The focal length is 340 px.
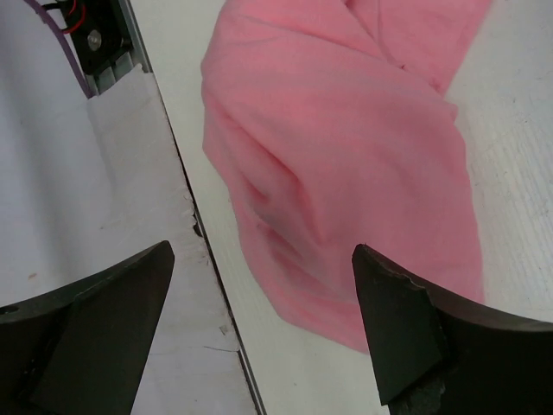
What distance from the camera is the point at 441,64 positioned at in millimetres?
203

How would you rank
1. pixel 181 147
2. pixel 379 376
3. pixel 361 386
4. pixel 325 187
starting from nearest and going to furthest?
pixel 379 376 < pixel 325 187 < pixel 361 386 < pixel 181 147

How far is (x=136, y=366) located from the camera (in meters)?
0.113

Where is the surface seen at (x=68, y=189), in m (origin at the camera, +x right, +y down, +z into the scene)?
(-0.255, -0.028, 0.411)

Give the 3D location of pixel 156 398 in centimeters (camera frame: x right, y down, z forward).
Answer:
(-13.7, 21.1, 38.2)

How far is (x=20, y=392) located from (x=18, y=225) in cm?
52.6

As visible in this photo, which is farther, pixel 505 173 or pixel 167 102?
pixel 167 102

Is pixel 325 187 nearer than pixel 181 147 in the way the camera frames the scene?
Yes

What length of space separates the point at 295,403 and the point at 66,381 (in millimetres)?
267

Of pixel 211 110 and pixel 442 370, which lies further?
pixel 211 110

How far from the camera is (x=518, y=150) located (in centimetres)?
19.9

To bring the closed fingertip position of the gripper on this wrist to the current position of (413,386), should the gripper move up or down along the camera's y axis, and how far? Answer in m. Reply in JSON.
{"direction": "down", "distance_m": 0.029}

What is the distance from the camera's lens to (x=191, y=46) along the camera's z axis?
0.970 feet

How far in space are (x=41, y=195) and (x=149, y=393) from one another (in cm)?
28.9

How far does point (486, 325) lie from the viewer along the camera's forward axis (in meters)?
0.063

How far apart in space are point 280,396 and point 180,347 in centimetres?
11.8

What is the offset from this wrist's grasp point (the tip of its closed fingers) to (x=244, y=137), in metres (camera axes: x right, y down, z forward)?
(-0.012, -0.060, 0.044)

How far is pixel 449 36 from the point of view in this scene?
19.8 cm

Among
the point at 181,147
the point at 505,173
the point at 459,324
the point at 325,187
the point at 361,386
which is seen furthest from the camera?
the point at 181,147

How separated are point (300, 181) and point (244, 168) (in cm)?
3.3

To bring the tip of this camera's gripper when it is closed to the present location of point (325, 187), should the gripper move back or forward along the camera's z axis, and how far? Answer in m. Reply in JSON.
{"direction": "forward", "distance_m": 0.028}

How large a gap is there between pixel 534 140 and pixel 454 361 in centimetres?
18.5

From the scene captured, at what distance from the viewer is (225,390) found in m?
0.330

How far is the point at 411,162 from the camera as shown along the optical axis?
19.0 cm

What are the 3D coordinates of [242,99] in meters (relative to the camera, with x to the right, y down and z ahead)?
(-0.020, -0.065, 0.196)

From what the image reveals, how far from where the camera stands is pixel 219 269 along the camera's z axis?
316 mm

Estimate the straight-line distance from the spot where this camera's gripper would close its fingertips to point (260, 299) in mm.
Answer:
162
